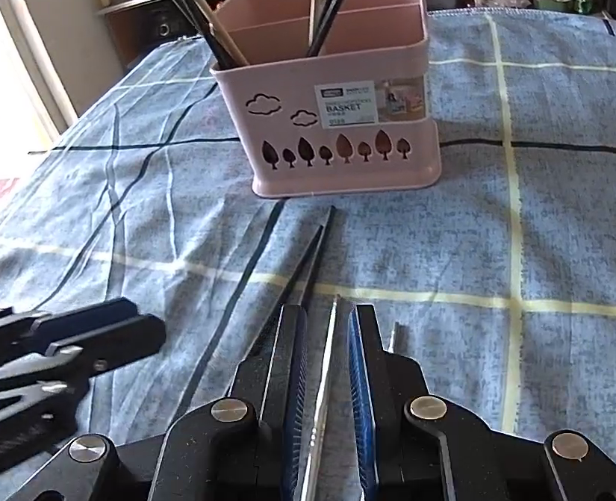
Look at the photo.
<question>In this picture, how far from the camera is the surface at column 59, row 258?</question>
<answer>36.1 cm</answer>
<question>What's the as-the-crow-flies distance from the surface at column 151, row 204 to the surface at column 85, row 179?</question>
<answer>12.6 cm</answer>
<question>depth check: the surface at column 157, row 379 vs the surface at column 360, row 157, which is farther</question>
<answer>The surface at column 360, row 157</answer>
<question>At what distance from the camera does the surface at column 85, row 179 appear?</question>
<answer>44.2 cm</answer>
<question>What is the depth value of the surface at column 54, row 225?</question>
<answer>39.7 cm</answer>
